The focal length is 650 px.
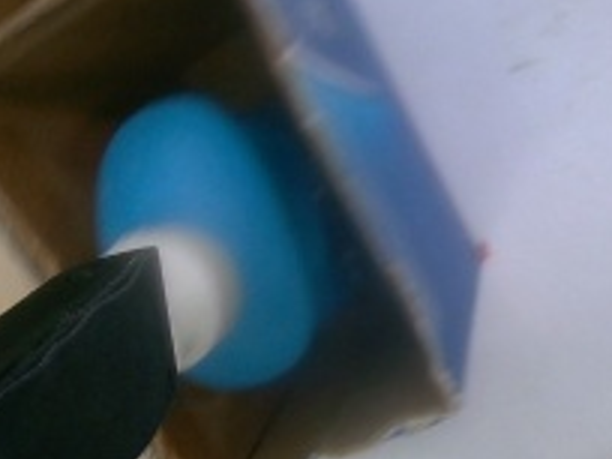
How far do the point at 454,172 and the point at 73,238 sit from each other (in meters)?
0.18

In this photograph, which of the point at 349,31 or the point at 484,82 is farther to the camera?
the point at 484,82

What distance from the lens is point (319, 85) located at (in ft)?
0.58

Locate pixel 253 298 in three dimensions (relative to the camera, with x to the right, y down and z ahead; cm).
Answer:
(-1.3, 1.8, 17.3)

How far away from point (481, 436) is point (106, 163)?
0.829 ft

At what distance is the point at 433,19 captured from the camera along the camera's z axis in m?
0.30

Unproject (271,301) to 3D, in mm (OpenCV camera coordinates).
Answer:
(-8, 19, 175)

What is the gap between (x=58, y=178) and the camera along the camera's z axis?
223mm

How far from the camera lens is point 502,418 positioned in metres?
0.34

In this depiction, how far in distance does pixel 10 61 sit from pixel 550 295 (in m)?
0.25

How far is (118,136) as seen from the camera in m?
0.19

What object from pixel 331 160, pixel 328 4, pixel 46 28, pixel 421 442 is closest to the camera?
pixel 331 160

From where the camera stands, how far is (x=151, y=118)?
0.616 ft

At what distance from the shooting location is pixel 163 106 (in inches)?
7.47

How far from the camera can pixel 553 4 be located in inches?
11.39

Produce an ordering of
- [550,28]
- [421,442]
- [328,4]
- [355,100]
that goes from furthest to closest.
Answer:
[421,442], [550,28], [328,4], [355,100]

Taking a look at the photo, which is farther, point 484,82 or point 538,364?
point 538,364

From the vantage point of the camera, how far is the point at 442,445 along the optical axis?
1.156 feet

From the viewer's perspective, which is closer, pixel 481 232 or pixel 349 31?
pixel 349 31

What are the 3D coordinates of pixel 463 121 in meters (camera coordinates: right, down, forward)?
(0.077, -0.053, 0.311)

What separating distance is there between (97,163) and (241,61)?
0.377ft

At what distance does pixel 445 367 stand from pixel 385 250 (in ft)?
0.12

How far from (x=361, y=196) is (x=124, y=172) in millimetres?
63
